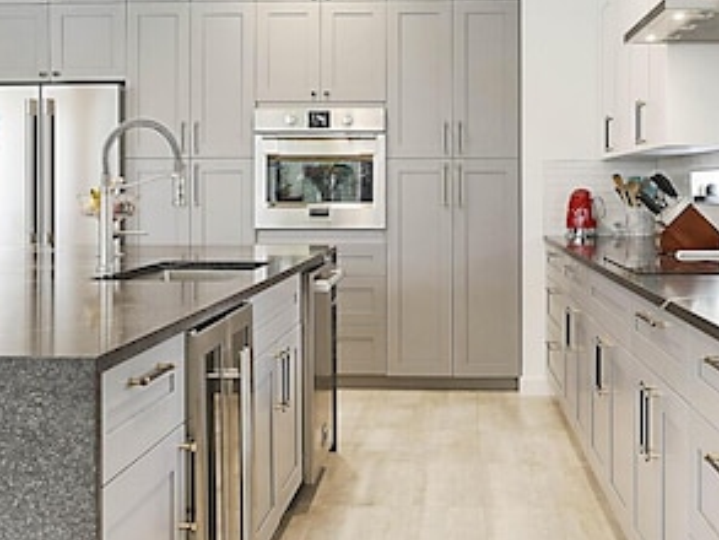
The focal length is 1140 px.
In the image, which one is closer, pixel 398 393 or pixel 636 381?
pixel 636 381

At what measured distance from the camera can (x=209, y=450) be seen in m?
2.40

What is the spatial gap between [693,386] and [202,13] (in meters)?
4.60

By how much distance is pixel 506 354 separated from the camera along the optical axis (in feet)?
20.5

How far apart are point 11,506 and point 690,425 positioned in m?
1.38

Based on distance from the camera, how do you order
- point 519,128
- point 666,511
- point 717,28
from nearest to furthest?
point 666,511, point 717,28, point 519,128

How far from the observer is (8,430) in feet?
5.66

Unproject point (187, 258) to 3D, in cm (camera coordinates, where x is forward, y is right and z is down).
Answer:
(402, -59, -4)

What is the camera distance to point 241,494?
106 inches

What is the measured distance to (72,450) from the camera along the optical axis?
1.72 metres

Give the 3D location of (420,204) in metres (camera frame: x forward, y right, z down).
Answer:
(6.27, 0.34, -0.36)

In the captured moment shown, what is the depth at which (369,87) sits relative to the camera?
6265 millimetres

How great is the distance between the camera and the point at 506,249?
20.4ft

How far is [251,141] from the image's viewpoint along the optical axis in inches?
250

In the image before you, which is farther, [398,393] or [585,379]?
[398,393]

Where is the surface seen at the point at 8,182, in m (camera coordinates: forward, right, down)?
(6.35, -1.91, -0.48)

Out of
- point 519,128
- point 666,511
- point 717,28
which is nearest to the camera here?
point 666,511

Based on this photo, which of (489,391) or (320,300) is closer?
(320,300)

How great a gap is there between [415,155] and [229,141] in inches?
41.1

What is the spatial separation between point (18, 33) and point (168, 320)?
4.80m

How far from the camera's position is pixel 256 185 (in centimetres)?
635

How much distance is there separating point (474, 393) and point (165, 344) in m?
4.25

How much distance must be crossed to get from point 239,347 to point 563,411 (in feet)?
9.97
